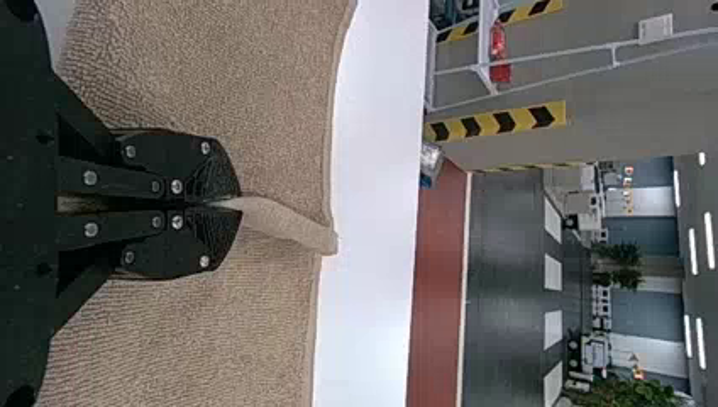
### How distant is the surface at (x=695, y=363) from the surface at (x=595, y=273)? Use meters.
The distance is about 3.212 m.

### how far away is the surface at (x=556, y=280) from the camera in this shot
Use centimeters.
I'd estimate 646.5 cm.

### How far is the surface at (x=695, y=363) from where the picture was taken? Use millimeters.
Approximately 9032 mm.

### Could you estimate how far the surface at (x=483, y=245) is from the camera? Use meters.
About 3.390 m.

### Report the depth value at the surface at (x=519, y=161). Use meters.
Somewhere near 2.487 m.

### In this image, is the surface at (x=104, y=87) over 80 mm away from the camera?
Yes.

